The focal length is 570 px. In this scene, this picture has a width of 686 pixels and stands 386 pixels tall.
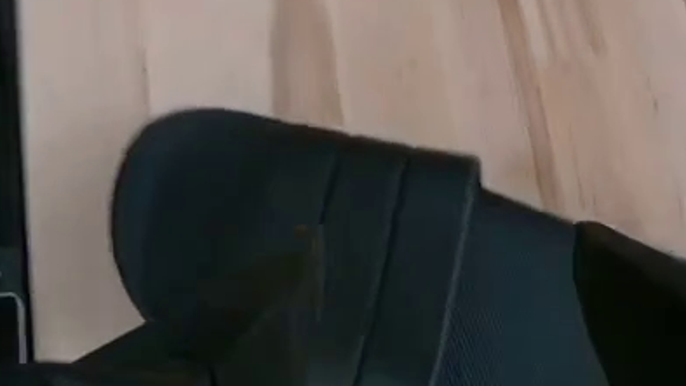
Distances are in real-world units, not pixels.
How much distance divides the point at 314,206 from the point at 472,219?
0.06 metres

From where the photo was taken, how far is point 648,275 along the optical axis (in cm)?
7.8

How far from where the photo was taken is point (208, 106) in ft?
0.83

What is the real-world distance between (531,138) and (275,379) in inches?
8.04

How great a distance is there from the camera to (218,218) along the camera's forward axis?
19.9 cm

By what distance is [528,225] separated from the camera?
0.21 metres

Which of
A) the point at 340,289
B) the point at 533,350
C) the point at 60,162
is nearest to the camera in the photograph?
the point at 340,289

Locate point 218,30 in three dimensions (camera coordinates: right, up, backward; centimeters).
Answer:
(-5.6, 7.4, -25.7)

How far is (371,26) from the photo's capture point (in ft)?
0.85

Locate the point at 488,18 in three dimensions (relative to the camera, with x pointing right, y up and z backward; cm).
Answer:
(7.0, 8.4, -26.1)

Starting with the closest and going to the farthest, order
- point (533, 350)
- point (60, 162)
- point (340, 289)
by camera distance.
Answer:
1. point (340, 289)
2. point (533, 350)
3. point (60, 162)

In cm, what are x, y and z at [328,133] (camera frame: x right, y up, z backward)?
(-0.5, 2.2, -20.8)

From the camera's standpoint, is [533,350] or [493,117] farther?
[493,117]

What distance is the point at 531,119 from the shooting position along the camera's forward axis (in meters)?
0.26

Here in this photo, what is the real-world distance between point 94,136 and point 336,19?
117 mm

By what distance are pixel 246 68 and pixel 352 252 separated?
113mm

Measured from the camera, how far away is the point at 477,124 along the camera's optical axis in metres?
0.25

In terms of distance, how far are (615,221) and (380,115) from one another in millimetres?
118

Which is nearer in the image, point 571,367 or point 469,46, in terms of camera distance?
point 571,367

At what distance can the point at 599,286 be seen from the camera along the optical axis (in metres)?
0.09

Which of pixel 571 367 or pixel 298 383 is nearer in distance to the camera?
pixel 298 383

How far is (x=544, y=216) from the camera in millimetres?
217

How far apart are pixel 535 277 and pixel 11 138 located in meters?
0.22
